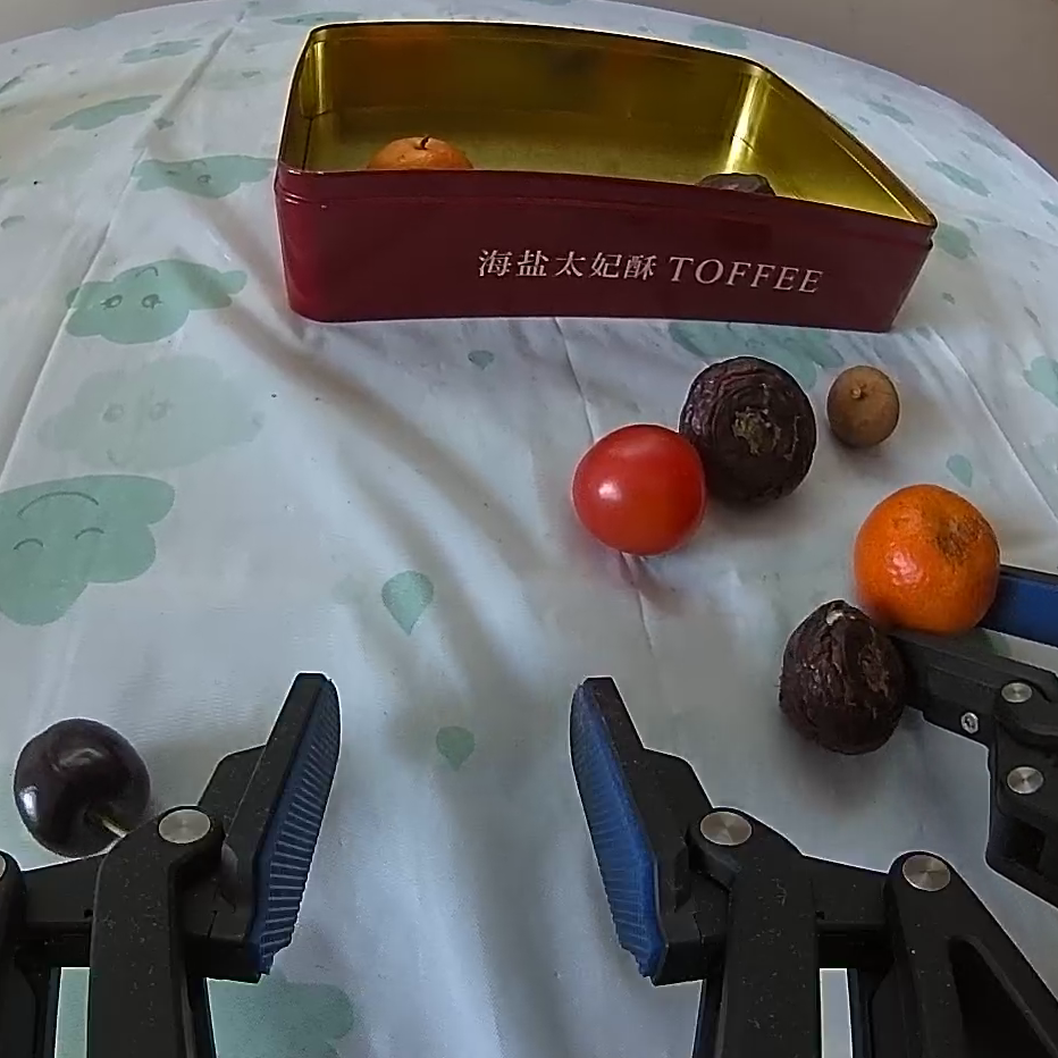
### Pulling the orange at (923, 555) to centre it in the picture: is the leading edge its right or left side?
left

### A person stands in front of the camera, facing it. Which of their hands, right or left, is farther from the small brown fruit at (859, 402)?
right

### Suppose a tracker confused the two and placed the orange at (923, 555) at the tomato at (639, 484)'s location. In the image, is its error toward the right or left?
left

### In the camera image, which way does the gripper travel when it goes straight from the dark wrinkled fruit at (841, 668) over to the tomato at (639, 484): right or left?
left

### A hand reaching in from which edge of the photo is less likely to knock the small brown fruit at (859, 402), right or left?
left

